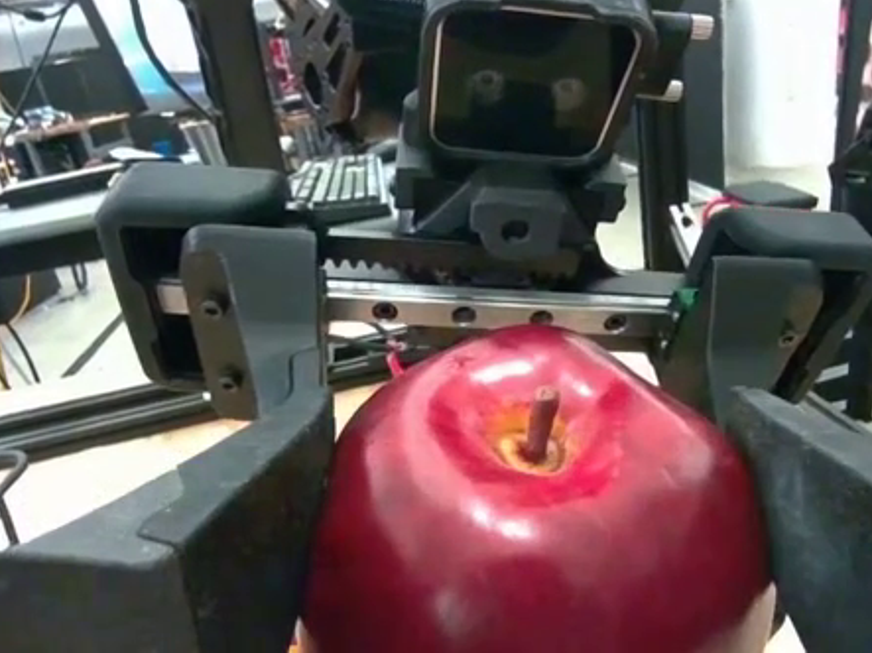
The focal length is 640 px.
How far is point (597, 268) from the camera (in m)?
0.175
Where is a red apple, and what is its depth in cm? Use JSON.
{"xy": [542, 526], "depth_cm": 7.9}
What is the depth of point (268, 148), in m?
0.488
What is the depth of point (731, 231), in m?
0.158
